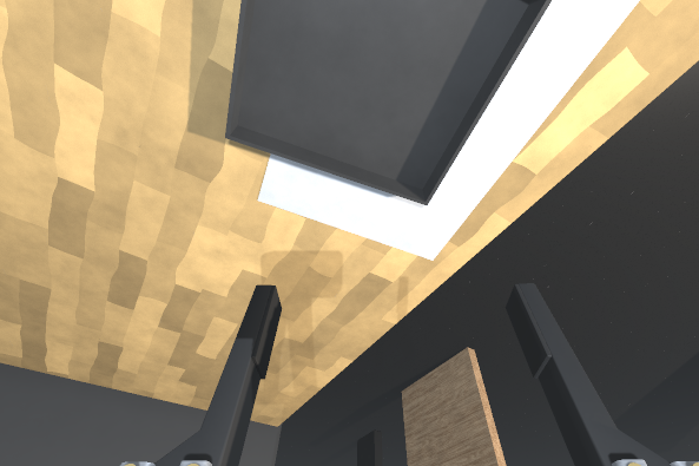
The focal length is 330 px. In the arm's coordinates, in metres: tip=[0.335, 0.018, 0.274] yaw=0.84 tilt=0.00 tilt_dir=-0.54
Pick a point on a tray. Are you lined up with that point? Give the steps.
Tray: at (376, 60)
Where the gripper would land: (375, 79)
Offset right in the picture ~ 0.001 m
Offset up in the picture ~ 0.018 m
Picture right, in the arm's axes = (cos(yaw), sin(yaw)) = (cos(0.84), sin(0.84)) = (0.667, 0.745)
Picture up, in the arm's axes = (-sin(yaw), cos(yaw)) = (-0.745, 0.667)
Move = offset right * picture right + offset up * picture up = 0.001 * (0.667, 0.745) + 0.018 * (-0.745, 0.667) = (-0.013, 0.013) m
Goal = tip + move = (0.335, 0.018) + (-0.013, 0.013) = (0.322, 0.031) m
Distance to move = sqrt((-0.013)**2 + 0.013**2) = 0.018 m
Lined up (within 0.02 m)? 0.018 < 0.02, so yes
